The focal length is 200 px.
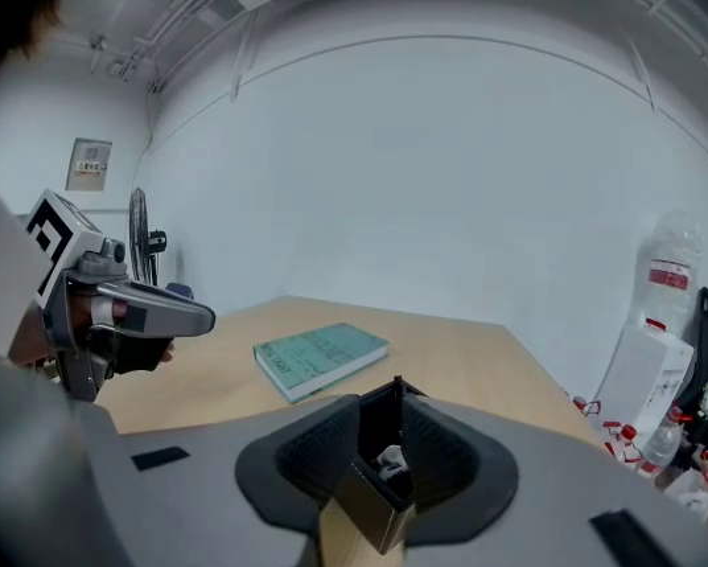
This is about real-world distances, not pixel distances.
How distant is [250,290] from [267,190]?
1.784ft

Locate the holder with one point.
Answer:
(374, 514)

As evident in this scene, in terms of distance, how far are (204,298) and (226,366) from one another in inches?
48.58

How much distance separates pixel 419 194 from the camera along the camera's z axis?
714mm

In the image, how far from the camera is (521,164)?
546 mm

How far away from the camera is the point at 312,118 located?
32.63 inches

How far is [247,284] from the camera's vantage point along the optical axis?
1090 mm

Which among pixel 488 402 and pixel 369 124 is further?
pixel 369 124

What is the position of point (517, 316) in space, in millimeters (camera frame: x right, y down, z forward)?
(640, 125, 627)

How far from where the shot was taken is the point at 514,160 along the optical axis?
0.55 metres

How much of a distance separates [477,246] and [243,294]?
47.71 inches

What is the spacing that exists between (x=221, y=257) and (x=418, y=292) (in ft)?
3.82

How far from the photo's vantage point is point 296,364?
0.34 metres

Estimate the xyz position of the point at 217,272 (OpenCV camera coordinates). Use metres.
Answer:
(-0.881, -0.076, 1.177)

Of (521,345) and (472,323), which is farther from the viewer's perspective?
(472,323)

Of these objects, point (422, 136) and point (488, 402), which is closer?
point (488, 402)

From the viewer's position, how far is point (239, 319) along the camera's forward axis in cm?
63.6

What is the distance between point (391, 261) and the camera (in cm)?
79.0
